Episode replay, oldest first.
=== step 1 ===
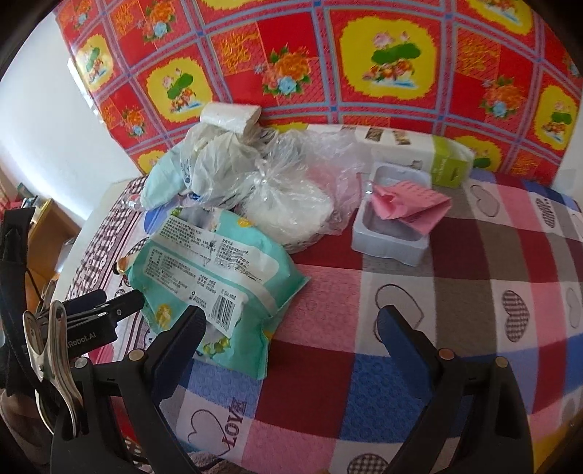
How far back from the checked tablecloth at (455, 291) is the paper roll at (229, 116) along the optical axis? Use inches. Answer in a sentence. The paper roll at (229, 116) is farther from the camera than the checked tablecloth at (455, 291) by 3.1 inches.
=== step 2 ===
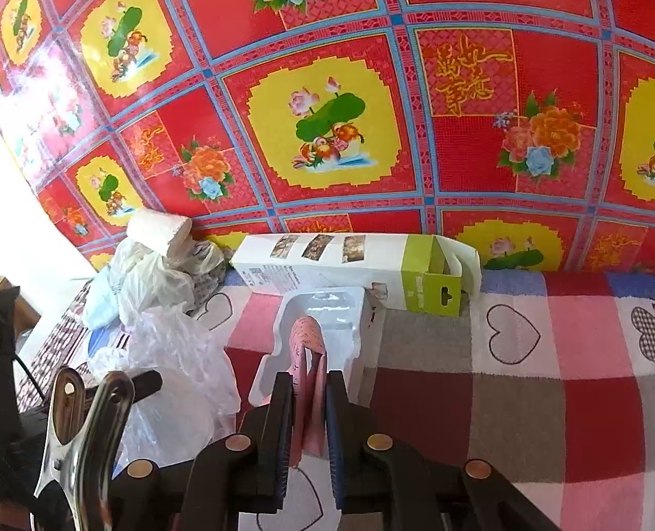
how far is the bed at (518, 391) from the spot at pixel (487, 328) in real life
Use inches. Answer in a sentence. The estimated distance from the bed at (518, 391) to the spot at pixel (487, 328) is 2.3 inches.
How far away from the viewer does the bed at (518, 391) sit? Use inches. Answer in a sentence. Relative to the camera, the bed at (518, 391) sits at a depth of 7.1 inches.
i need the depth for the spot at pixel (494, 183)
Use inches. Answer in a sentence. The distance between the lens and the spot at pixel (494, 183) is 8.8 inches.
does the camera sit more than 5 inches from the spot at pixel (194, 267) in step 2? Yes.
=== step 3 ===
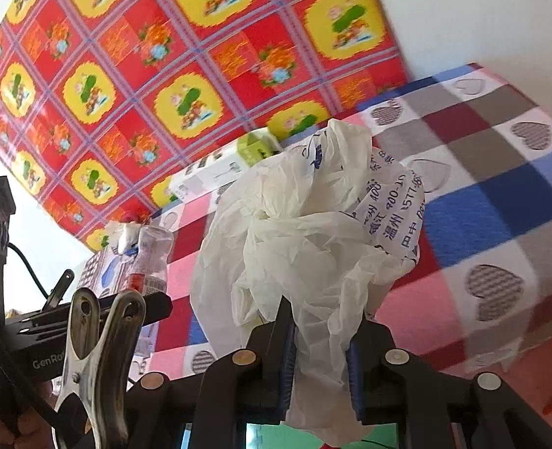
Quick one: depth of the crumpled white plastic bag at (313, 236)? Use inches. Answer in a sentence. The depth of the crumpled white plastic bag at (313, 236) is 4.4 inches.
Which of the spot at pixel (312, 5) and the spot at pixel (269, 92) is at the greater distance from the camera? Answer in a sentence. Depth comparison of the spot at pixel (312, 5) and the spot at pixel (269, 92): the farther is the spot at pixel (269, 92).
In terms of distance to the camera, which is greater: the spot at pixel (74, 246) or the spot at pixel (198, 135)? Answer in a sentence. Measured from the camera, the farther of the spot at pixel (74, 246) and the spot at pixel (198, 135) is the spot at pixel (74, 246).
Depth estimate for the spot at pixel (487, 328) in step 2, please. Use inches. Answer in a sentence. From the lens, the spot at pixel (487, 328) in step 2 is about 8.9 inches away.
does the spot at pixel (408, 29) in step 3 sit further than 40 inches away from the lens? No.
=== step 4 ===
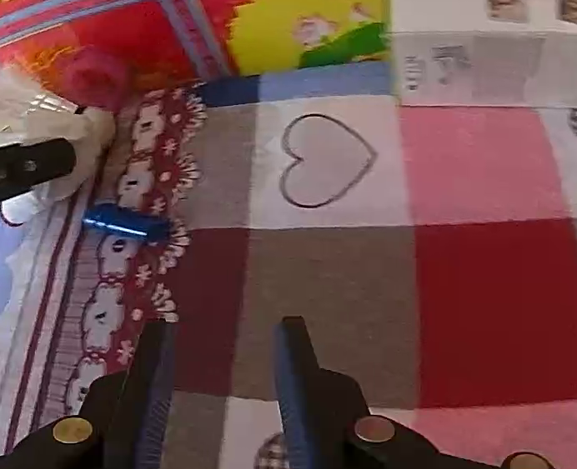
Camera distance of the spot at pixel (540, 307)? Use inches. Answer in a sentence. The range from the camera to the spot at pixel (540, 307) is 7.4 inches.
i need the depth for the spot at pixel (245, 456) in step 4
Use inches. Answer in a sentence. In camera coordinates, the spot at pixel (245, 456) in step 4 has a depth of 7.4 inches.
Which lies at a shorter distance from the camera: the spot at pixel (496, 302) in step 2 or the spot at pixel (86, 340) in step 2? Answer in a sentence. From the camera's viewpoint, the closer of the spot at pixel (496, 302) in step 2 and the spot at pixel (86, 340) in step 2 is the spot at pixel (496, 302) in step 2.
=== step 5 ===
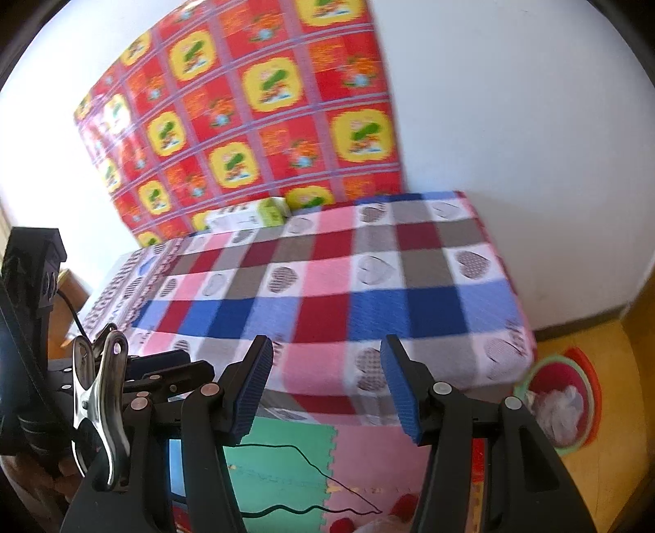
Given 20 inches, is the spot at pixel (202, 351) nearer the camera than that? Yes.
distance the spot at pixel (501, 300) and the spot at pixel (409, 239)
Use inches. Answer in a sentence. The spot at pixel (501, 300) and the spot at pixel (409, 239) are 7.2 inches apart.
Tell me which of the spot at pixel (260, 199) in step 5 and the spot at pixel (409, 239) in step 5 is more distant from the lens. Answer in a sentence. Seen from the camera, of the spot at pixel (260, 199) in step 5 and the spot at pixel (409, 239) in step 5 the further one is the spot at pixel (260, 199) in step 5.
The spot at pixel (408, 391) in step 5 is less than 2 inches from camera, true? No.
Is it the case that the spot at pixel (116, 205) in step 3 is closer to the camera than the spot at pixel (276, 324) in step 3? No.
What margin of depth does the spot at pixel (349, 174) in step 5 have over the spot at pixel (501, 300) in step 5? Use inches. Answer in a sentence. The spot at pixel (349, 174) in step 5 is farther from the camera than the spot at pixel (501, 300) in step 5 by 9.4 inches.
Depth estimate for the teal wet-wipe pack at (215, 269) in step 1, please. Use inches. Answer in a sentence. From the lens, the teal wet-wipe pack at (215, 269) in step 1 is about 8.5 inches away.
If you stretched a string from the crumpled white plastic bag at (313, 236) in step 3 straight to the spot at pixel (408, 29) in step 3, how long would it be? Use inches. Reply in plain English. Straight-line distance, the crumpled white plastic bag at (313, 236) in step 3 to the spot at pixel (408, 29) in step 3: 17.7 inches.
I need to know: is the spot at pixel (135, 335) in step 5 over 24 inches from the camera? No.
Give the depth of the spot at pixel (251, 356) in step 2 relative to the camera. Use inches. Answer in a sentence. Measured from the camera, the spot at pixel (251, 356) in step 2 is 10.5 inches away.
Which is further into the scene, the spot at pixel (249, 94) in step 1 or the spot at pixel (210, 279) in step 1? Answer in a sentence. Looking at the spot at pixel (249, 94) in step 1 and the spot at pixel (210, 279) in step 1, the one further back is the spot at pixel (249, 94) in step 1.
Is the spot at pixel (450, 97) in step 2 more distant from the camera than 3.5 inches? Yes.
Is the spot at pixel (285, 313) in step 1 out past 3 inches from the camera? Yes.
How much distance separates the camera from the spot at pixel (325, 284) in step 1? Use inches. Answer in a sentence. Measured from the camera, the spot at pixel (325, 284) in step 1 is 8.2 inches away.
